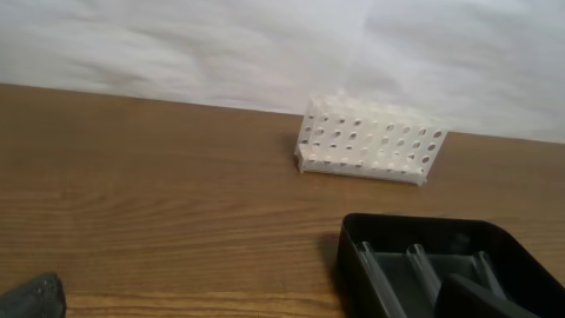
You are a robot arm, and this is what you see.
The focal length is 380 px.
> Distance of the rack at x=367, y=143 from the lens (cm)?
50.7
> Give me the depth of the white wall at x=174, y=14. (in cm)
55.0
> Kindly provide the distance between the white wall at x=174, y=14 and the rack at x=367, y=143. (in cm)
33.4
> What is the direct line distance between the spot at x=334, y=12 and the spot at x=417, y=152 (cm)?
24.9
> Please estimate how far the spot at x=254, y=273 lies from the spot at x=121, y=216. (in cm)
14.1
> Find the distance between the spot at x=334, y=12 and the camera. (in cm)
59.6
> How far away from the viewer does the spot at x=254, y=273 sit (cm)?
33.7
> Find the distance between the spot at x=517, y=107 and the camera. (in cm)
76.8
